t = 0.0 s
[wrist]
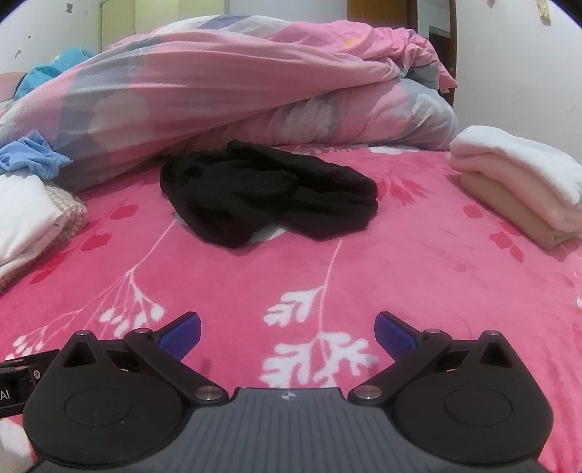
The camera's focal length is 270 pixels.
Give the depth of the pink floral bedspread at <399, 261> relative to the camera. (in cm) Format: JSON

{"value_cm": 24.3}

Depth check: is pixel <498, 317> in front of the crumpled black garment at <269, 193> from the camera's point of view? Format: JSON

{"value": true}

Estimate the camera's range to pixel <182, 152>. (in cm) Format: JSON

{"value_cm": 51.4}

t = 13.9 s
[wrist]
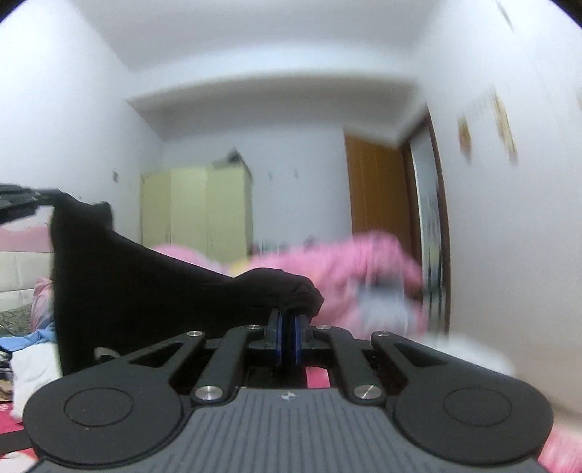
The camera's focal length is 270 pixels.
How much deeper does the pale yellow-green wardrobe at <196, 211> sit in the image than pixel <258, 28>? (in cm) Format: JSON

{"value_cm": 71.9}

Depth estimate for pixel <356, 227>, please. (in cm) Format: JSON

{"value_cm": 237.2}

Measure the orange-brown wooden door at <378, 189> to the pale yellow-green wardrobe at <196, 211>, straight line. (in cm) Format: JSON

{"value_cm": 170.8}

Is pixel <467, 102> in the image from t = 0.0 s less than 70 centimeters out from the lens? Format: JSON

{"value": false}

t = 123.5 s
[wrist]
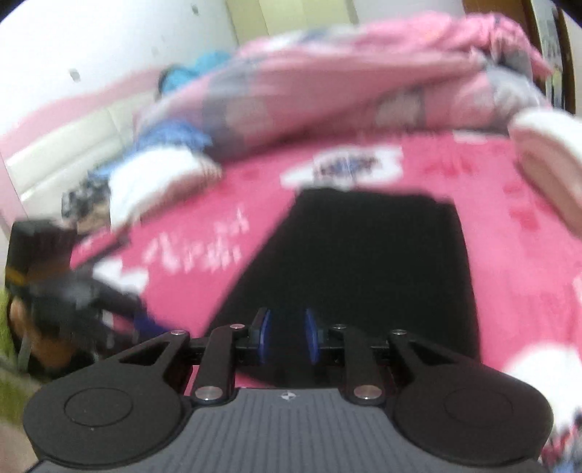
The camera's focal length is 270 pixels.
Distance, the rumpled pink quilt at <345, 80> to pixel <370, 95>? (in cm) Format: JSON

{"value_cm": 8.5}

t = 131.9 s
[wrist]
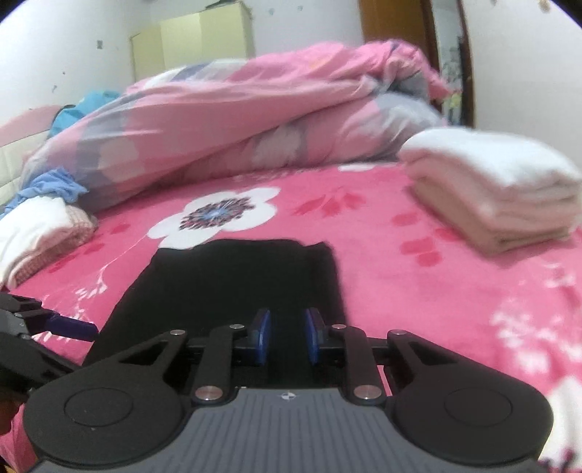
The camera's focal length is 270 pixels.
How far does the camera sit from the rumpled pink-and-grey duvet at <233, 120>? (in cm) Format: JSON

{"value_cm": 54.5}

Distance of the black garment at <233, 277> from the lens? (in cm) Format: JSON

{"value_cm": 26.4}

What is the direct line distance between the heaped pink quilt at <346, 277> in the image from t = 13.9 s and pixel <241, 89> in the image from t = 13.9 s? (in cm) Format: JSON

{"value_cm": 201.7}

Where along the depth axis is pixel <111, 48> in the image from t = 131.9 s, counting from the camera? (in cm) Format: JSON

{"value_cm": 140.0}

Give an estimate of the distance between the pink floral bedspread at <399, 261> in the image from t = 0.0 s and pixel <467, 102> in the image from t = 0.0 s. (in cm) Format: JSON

{"value_cm": 179.9}

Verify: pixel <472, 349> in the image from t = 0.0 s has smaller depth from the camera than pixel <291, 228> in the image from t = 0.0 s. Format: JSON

{"value": true}

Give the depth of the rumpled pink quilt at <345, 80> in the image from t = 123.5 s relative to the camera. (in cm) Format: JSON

{"value_cm": 53.2}

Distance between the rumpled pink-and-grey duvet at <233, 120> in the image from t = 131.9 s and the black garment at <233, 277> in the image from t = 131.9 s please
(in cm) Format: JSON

{"value_cm": 42.6}

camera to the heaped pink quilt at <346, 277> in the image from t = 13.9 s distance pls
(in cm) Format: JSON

{"value_cm": 89.6}

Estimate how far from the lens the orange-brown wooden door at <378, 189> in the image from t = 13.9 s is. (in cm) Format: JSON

{"value_cm": 246.6}

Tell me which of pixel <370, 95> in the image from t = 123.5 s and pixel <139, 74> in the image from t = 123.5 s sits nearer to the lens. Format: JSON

{"value": "pixel <370, 95> in the image from t = 123.5 s"}

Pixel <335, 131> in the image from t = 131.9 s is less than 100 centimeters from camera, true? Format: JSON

{"value": true}

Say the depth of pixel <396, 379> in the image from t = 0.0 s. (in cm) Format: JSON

{"value_cm": 6.1}

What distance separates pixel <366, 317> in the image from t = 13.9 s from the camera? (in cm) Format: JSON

{"value_cm": 81.7}

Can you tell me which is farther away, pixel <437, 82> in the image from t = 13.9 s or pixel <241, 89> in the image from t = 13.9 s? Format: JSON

{"value": "pixel <241, 89> in the image from t = 13.9 s"}

